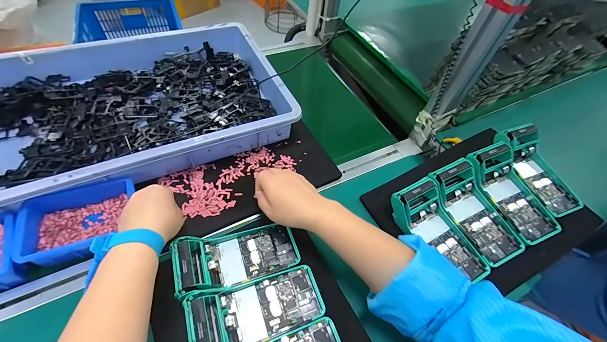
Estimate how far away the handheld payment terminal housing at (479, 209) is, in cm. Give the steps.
Opposite edges: (445, 166), (506, 261)
Physical size ≈ 19.5 cm
Size in the image = sqrt((506 - 445)^2 + (261 - 166)^2) = 113 px
Focal length ≈ 280 px
Depth = focal length * physical size / size in the image = 280 * 19.5 / 113 = 48.3 cm
